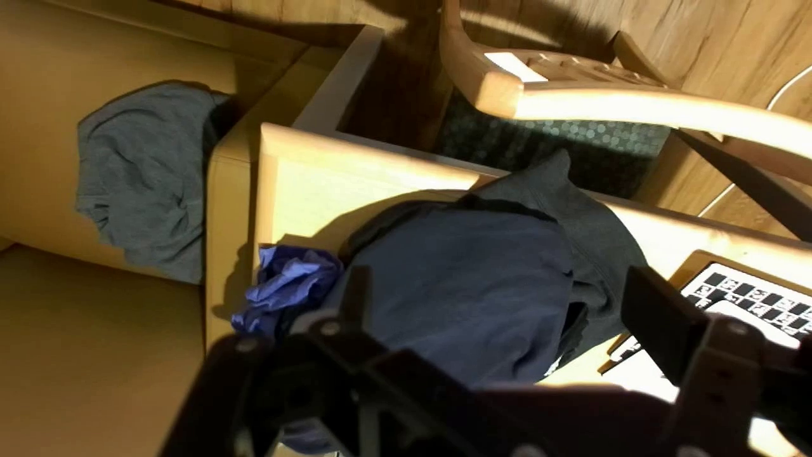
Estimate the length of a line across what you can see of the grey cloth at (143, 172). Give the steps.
True size ≈ 33.6 cm
Edge pixels: (131, 263), (156, 85)
Size in pixels = √((156 − 131)² + (263 − 85)²) = 180 px
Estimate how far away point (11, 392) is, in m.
0.813
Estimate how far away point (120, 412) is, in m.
0.815
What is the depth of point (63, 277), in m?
1.018
